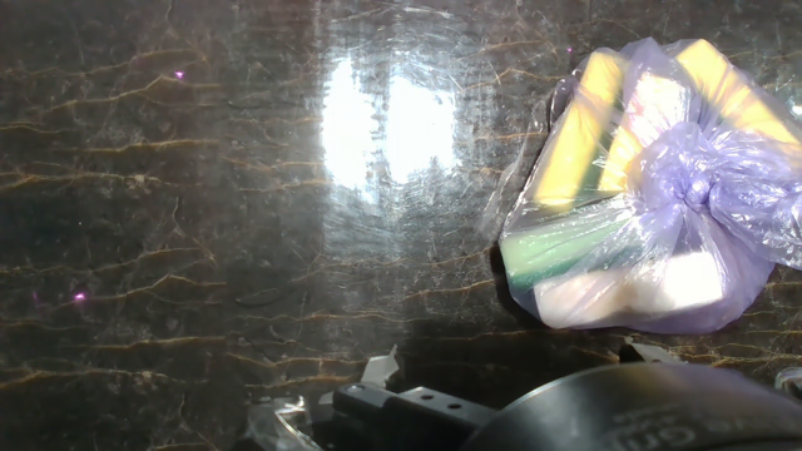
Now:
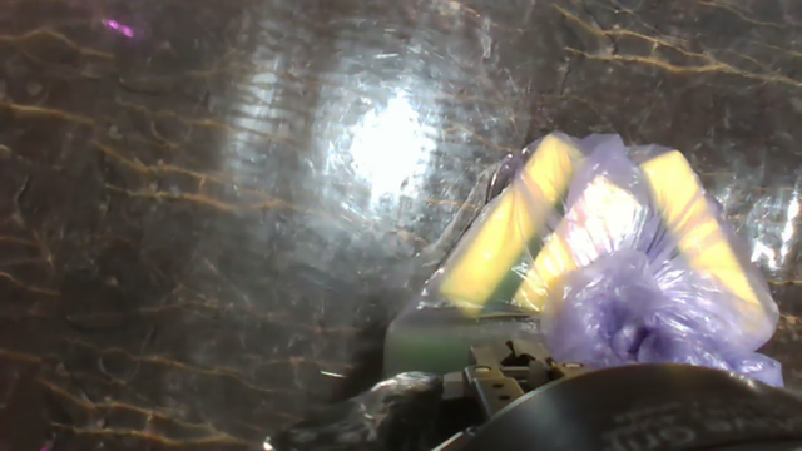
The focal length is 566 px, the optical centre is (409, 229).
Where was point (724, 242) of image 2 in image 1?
[758, 101]
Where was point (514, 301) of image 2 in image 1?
[600, 187]
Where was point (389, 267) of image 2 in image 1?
[480, 200]
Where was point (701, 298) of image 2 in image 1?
[750, 149]
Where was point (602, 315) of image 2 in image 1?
[673, 179]
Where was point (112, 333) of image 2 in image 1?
[275, 304]
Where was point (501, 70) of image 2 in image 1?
[535, 13]
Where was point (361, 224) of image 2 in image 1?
[448, 171]
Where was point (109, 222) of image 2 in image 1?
[251, 217]
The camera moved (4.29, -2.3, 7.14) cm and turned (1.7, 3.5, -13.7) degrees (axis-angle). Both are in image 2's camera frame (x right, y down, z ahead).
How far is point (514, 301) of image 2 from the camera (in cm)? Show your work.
In image 1: (600, 187)
Lens distortion: small
Corrected for the turn = (600, 187) rotated by (-1.7, -3.5, 13.7) degrees = (565, 246)
Disparity in y = 246 - 301 = -55 px
Pixels from centre = 246 - 229 = 17 px
Depth = (focal length · move down - pixels from centre · move ahead) / disparity = (566 · (-2.3) - 17 · 7.14) / (-55) = (-1301.8 - 121.38) / (-55) = -1423.18 / (-55) = 25.9 cm
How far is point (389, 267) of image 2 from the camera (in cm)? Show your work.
In image 1: (480, 200)
Lens distortion: small
Corrected for the turn = (480, 200) rotated by (-1.7, -3.5, 13.7) degrees = (448, 230)
Disparity in x = 448 - 389 = 59 px
Pixels from centre = 448 - 409 = 39 px
Depth = (focal length · move right - pixels from centre · move ahead) / disparity = (566 · 4.29 - 39 · 7.14) / 59 = (2428.14 - 278.46) / 59 = 2149.68 / 59 = 36.4 cm
